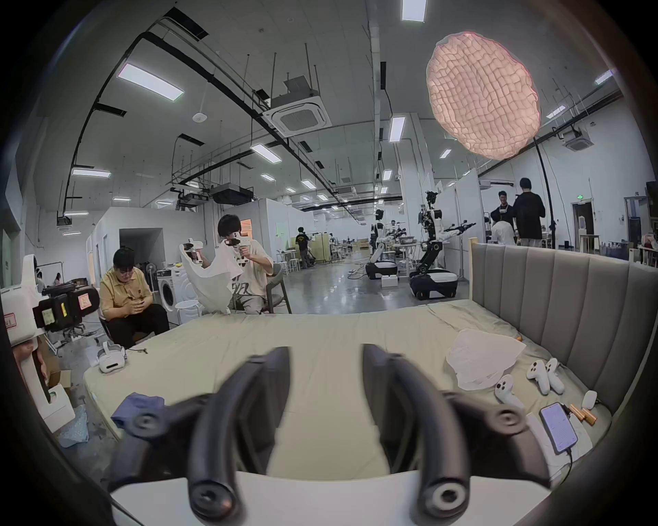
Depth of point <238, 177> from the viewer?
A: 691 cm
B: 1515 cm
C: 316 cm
A: 691 cm

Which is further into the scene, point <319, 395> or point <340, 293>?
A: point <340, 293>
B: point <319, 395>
A: point <340, 293>

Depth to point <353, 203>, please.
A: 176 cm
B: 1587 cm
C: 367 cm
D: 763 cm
D: 763 cm

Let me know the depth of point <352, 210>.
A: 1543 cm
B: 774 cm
B: 774 cm

